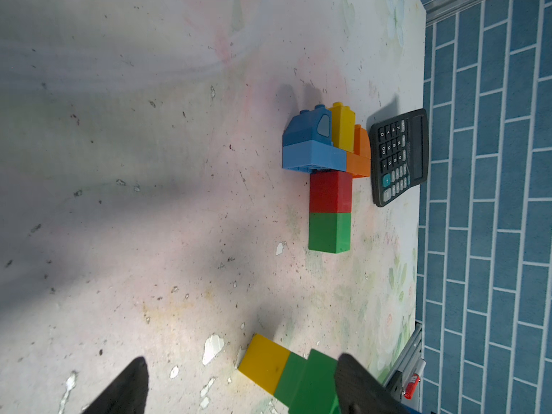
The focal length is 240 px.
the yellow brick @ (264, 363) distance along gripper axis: 61 mm
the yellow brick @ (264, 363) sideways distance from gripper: 17 mm right
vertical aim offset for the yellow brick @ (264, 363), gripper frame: 91 mm down
